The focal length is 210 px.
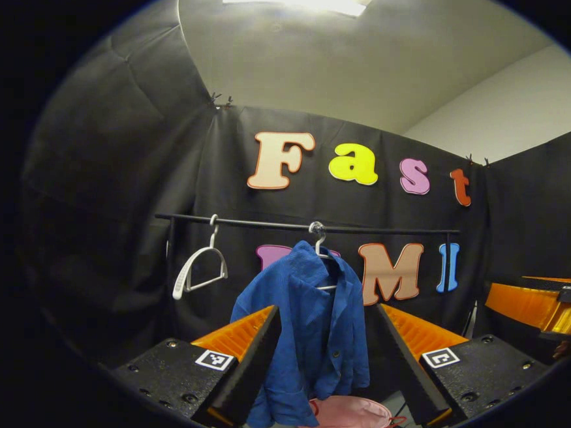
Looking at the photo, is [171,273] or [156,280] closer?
[171,273]

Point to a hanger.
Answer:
[320, 248]

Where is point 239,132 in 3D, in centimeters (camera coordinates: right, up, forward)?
(-23.0, 42.4, 89.0)

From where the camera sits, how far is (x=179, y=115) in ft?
2.094

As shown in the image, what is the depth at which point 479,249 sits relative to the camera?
0.747 metres

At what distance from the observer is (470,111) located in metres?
1.304

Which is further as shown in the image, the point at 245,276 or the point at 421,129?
the point at 421,129

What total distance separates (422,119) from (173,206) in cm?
298.7

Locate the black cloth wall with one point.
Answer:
(111,168)

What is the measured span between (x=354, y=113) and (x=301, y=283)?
2.674 m

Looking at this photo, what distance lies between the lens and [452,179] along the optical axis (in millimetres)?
861

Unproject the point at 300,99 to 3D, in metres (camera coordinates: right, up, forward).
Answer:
(0.118, 1.616, 2.244)

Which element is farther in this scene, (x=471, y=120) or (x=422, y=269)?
(x=471, y=120)

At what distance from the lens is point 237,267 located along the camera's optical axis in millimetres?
718

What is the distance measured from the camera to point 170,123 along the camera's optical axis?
0.605 m

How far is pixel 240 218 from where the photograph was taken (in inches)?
30.30

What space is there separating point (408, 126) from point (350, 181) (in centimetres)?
240.7

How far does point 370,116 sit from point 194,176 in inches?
98.22

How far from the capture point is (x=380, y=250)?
725mm
